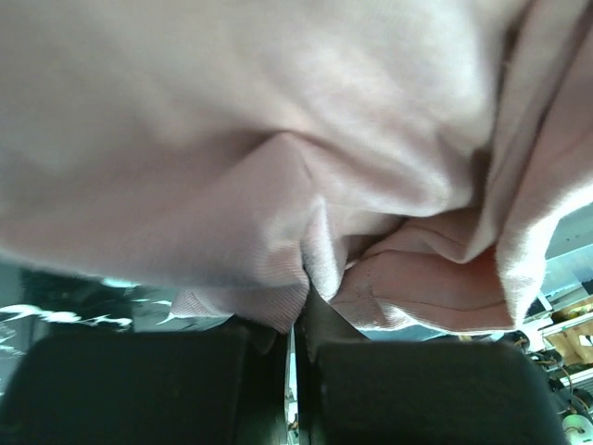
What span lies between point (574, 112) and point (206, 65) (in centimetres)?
8.6

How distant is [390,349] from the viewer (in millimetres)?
33

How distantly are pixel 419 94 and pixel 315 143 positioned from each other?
26mm

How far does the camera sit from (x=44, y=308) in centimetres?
12.4

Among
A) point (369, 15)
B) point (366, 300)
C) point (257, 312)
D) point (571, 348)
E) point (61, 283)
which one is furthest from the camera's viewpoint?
point (571, 348)

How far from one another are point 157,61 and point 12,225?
0.051m

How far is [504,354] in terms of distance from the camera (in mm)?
33

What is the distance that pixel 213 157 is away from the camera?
0.266 ft

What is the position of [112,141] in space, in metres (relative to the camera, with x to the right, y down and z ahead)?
(-0.037, -0.017, 0.072)

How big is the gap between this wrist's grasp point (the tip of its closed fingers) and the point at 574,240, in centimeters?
25.3

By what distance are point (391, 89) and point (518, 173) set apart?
50 mm

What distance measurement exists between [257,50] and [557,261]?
1.249 ft

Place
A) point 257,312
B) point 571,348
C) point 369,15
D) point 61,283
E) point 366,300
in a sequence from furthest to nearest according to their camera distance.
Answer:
point 571,348, point 366,300, point 61,283, point 257,312, point 369,15

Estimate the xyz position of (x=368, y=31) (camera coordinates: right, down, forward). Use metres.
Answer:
(0.013, -0.036, 0.067)

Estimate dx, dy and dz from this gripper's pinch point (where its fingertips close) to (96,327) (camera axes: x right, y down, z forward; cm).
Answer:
(-8.3, 2.4, 0.2)

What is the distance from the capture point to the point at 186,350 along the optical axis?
33 millimetres

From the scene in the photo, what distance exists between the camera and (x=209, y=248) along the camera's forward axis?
0.082 metres

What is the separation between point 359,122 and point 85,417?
7.3 centimetres

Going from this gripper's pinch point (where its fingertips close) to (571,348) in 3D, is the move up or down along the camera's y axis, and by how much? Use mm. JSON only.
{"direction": "down", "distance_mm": 828}

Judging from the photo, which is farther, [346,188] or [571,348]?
[571,348]

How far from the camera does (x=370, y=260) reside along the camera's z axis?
0.135 m

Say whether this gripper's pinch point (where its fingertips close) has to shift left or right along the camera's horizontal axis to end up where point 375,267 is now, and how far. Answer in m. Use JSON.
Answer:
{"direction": "right", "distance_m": 0.031}

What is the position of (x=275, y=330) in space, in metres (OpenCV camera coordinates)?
(-0.005, 0.023, 0.081)

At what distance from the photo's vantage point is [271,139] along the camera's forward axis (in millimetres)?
81

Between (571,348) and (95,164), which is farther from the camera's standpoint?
(571,348)

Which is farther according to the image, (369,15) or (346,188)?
(346,188)

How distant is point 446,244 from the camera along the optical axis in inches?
4.81
